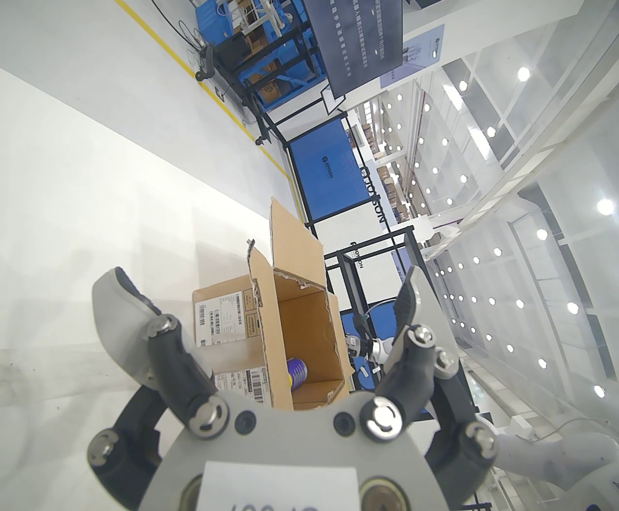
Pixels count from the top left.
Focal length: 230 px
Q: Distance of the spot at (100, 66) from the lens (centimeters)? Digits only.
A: 105.8
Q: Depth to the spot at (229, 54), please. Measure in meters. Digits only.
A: 2.061
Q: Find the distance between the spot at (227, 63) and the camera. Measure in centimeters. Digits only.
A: 211.5
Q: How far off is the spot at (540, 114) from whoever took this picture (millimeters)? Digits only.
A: 3383
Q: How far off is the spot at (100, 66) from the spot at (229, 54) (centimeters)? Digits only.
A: 142.0
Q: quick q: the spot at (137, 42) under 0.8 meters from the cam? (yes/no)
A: no
